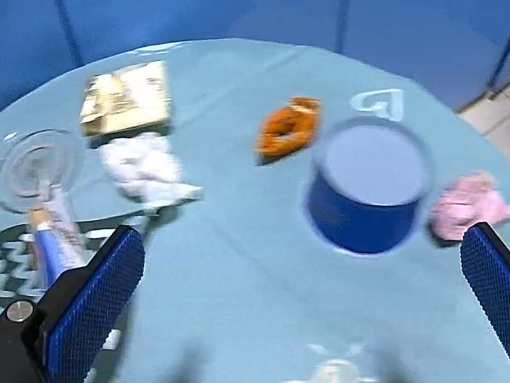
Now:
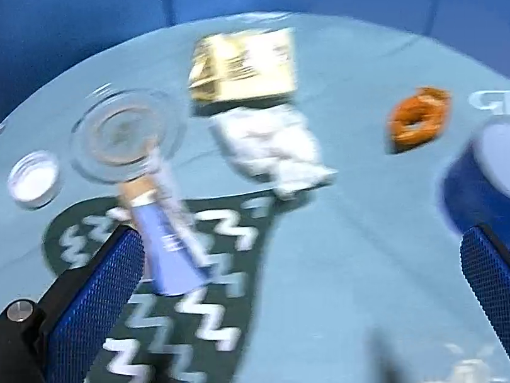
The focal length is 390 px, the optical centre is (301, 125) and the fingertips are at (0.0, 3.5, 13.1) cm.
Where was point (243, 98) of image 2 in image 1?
[125, 128]
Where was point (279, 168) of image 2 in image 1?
[146, 189]
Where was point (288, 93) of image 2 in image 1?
[162, 120]
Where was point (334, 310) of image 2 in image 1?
[200, 314]
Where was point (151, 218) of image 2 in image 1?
[50, 240]
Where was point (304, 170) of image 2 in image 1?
[169, 189]
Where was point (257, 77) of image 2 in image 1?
[136, 109]
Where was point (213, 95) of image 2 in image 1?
[100, 128]
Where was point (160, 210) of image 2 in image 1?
[55, 233]
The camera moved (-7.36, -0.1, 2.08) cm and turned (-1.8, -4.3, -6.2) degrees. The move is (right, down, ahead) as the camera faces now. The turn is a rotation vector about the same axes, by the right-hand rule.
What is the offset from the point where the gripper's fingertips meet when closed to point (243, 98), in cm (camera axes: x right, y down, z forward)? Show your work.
Same point in image 1: (125, 128)
Lens distortion: too large to triangulate
Depth by eye ≈ 26.7 cm
Right of the camera = (x − centre x) × depth / focal length = (243 − 301) × 26.7 / 390 = -4.0 cm
Down from the camera = (y − centre y) × depth / focal length = (98 − 125) × 26.7 / 390 = -1.8 cm
Offset = (right, down, depth) − fingertips = (-4.0, -1.8, 26.7) − (0.0, 3.5, 13.1) = (-4.0, -5.3, 13.6) cm
Would the fingertips close on that exact spot? no
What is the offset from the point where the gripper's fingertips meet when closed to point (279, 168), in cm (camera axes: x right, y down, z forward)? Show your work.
Same point in image 1: (146, 189)
Lens distortion: too large to triangulate
Depth by eye ≈ 22.7 cm
Right of the camera = (x − centre x) × depth / focal length = (279 − 301) × 22.7 / 390 = -1.3 cm
Down from the camera = (y − centre y) × depth / focal length = (168 − 125) × 22.7 / 390 = 2.5 cm
Offset = (right, down, depth) − fingertips = (-1.3, 2.5, 22.7) − (0.0, 3.5, 13.1) = (-1.3, -1.0, 9.6) cm
Would the fingertips close on that exact spot? no
